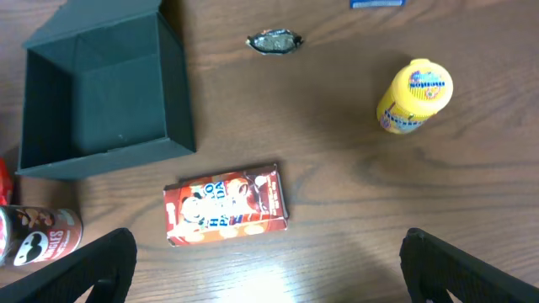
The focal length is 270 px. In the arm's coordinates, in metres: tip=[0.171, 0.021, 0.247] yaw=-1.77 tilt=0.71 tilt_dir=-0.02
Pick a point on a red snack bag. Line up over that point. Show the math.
Red snack bag: at (223, 206)
Spot straight below the gripper: (297, 232)
Gap right in the picture ≈ -0.083 m
Gap up in the picture ≈ 0.028 m
Picture right, in the arm's axes = (cos(yaw), sin(yaw)) = (cos(-1.77), sin(-1.77)) = (-0.198, -0.980)
Picture up, in the arm's axes = (-sin(yaw), cos(yaw)) = (0.980, -0.198)
Move = gap right × picture right + gap up × picture up = -0.083 × (-0.198, -0.980) + 0.028 × (0.980, -0.198) = (0.044, 0.076) m
New position = tip + move = (0.171, 0.021) + (0.044, 0.076) = (0.215, 0.097) m
Distance to move = √(0.044² + 0.076²) = 0.088 m
Lined up already (within 0.02 m)? 0.088 ≥ 0.02, so no
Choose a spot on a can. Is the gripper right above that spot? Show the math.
Can: at (418, 95)
Spot straight below the gripper: (297, 232)
Gap right in the picture ≈ 0.126 m
Gap up in the picture ≈ 0.135 m
Picture right, in the arm's axes = (cos(yaw), sin(yaw)) = (cos(-1.77), sin(-1.77)) = (-0.198, -0.980)
Picture up, in the arm's axes = (-sin(yaw), cos(yaw)) = (0.980, -0.198)
Move = gap right × picture right + gap up × picture up = 0.126 × (-0.198, -0.980) + 0.135 × (0.980, -0.198) = (0.107, -0.150) m
New position = tip + move = (0.171, 0.021) + (0.107, -0.150) = (0.278, -0.129) m
Distance to move = √(0.107² + (-0.150)²) = 0.184 m
Lined up (within 0.02 m)? 0.184 ≥ 0.02, so no
